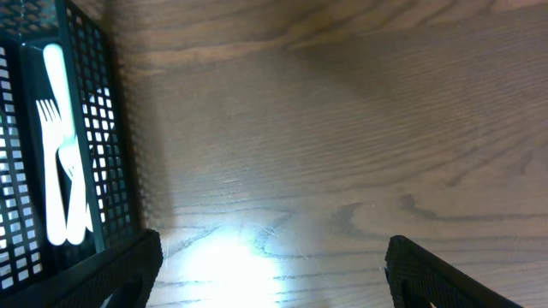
- Seen from my wrist camera, is the black basket at pixel (40, 22) above or below my line, and how far?
- 0.076m up relative to the gripper axis.
- sideways offset the black basket at pixel (40, 22) vs gripper
- That's 0.242m left.
- Along the gripper's pointing direction, would the black basket at pixel (40, 22) lie beyond a 0.19m advance?
- Yep
